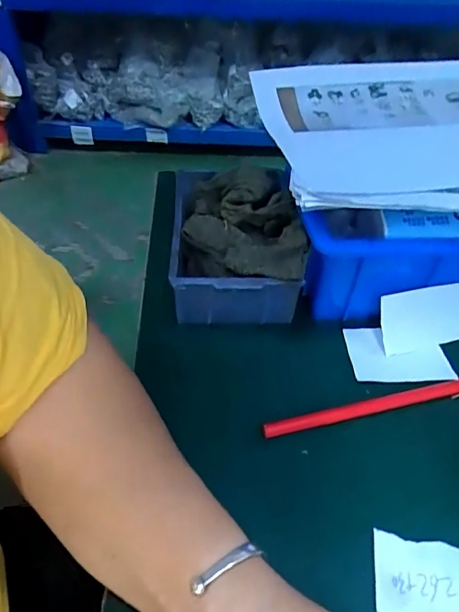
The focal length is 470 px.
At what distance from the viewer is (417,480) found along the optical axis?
291mm

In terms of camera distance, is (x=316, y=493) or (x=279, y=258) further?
(x=279, y=258)

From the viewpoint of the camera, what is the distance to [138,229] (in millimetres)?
1685

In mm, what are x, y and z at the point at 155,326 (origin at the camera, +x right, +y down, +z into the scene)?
(-58, 16, 364)

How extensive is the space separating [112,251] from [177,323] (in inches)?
53.65

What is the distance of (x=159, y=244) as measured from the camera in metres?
0.39

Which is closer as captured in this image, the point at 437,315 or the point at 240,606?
the point at 240,606

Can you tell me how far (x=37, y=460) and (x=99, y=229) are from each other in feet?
5.41

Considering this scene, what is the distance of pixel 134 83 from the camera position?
214.9cm

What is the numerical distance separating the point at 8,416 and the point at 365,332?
0.829 feet

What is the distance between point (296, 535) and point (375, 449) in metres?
0.08

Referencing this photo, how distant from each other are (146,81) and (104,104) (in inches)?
8.38

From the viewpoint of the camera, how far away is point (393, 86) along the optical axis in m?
0.41

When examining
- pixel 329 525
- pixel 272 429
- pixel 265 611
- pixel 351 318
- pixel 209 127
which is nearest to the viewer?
pixel 265 611

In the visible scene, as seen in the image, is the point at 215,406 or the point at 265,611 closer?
the point at 265,611

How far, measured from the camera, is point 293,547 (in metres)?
0.26

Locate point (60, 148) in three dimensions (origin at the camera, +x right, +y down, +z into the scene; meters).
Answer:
(-0.830, -0.774, 2.295)

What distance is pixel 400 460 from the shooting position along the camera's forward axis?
0.30 m

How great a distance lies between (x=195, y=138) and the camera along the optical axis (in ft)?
6.44

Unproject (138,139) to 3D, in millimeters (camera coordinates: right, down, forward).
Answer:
(-414, -756, 2120)

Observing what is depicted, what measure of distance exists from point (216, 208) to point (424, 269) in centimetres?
17.7

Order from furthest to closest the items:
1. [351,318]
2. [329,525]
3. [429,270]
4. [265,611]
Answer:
[351,318]
[429,270]
[329,525]
[265,611]

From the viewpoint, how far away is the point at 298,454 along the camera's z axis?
0.971 ft
